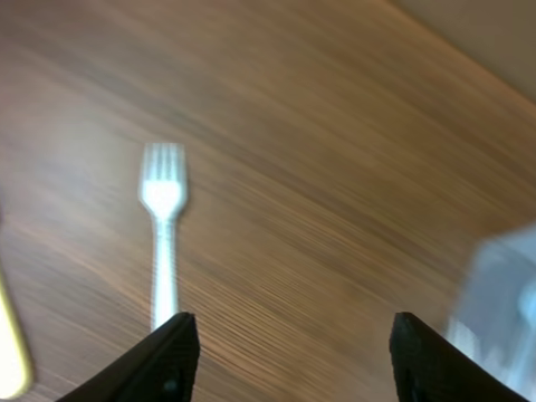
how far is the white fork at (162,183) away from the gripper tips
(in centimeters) Roughly 20.5 centimeters.
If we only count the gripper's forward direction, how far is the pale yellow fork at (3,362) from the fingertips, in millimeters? Around 82 millimeters to go.
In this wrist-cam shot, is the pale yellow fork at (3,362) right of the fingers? nope
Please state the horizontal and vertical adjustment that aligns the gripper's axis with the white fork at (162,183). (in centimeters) The sideways and vertical offset from the gripper's axis to the white fork at (162,183) is 10.0 centimeters to the left and 3.4 centimeters down.
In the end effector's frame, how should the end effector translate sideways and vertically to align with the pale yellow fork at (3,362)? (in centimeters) Shift 17.9 centimeters to the left and 11.2 centimeters down.
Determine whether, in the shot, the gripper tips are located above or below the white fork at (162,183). The gripper tips appear below the white fork at (162,183) in the shot.
